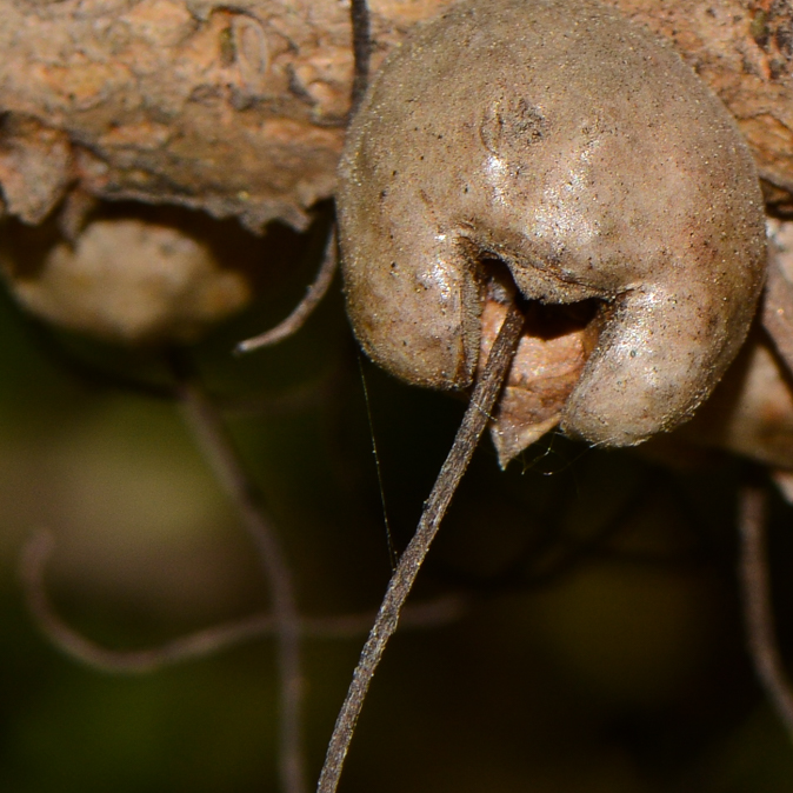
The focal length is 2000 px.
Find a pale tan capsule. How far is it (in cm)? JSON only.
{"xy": [554, 214], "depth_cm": 4.6}
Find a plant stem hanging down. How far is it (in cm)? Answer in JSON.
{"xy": [357, 699], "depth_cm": 4.6}
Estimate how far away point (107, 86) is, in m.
0.06
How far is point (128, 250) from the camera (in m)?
0.06
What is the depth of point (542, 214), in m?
0.05
